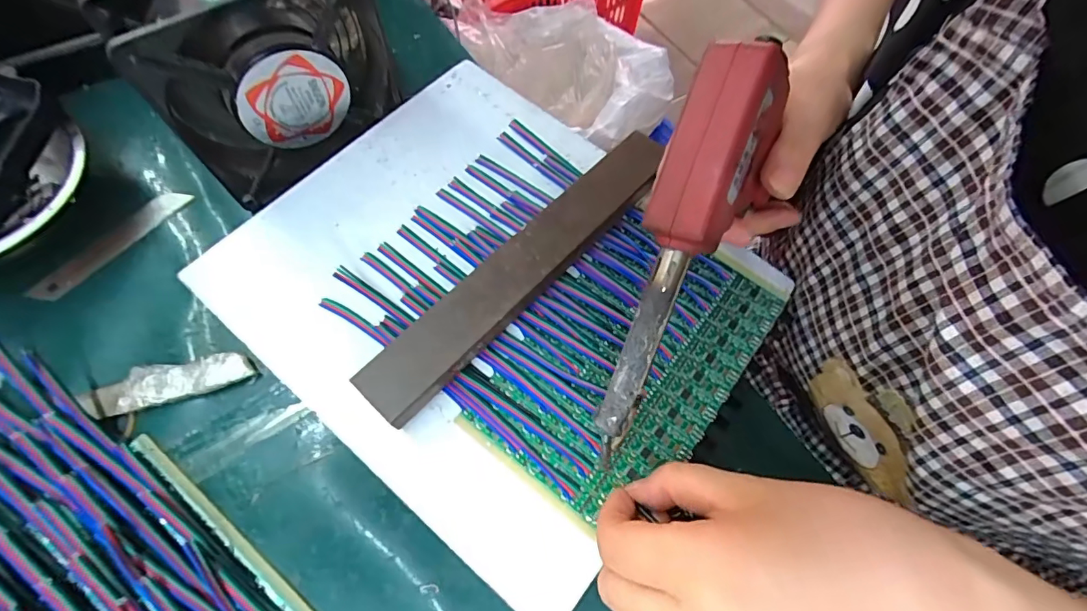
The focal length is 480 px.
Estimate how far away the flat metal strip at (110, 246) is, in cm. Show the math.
Endpoints: (36, 299), (182, 194)
Real size ≈ 10.9 cm
Apparent size = √((182 - 36)² + (299 - 194)²) = 180 px
Depth = focal length × real size / apparent size = 480 × 10.9 / 180 = 29.1 cm
